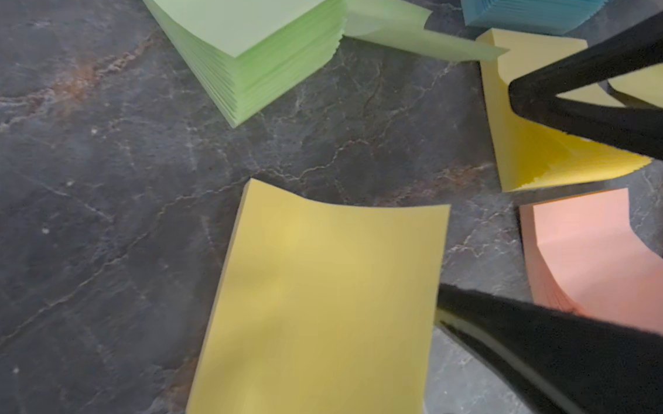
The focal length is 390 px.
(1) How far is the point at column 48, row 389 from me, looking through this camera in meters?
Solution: 0.111
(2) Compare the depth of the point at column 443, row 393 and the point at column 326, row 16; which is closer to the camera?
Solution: point at column 326, row 16
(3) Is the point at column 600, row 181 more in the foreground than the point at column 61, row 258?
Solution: no
